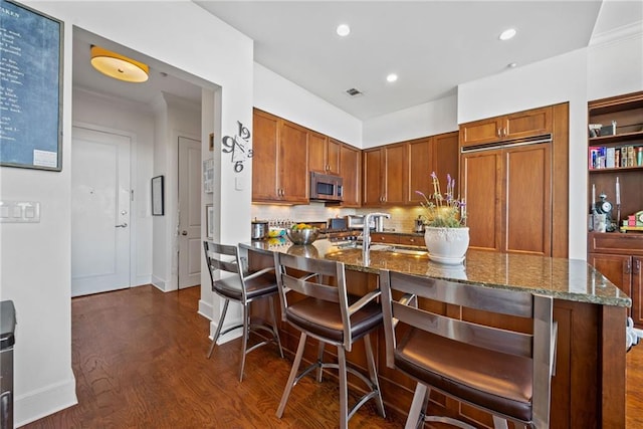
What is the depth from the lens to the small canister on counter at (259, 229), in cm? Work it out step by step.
Edges: (259, 220), (259, 240)
Real size across the view ≈ 23.3 cm
Size in the image = 240 - 220 = 20 px
Focal length ≈ 260 px
Depth = focal length × real size / size in the image = 260 × 23.3 / 20 = 302.9 cm
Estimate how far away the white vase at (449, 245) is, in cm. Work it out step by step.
Edges: (425, 243), (469, 243)
Real size across the view ≈ 25.8 cm
Size in the image = 469 - 425 = 44 px
Depth = focal length × real size / size in the image = 260 × 25.8 / 44 = 152.5 cm
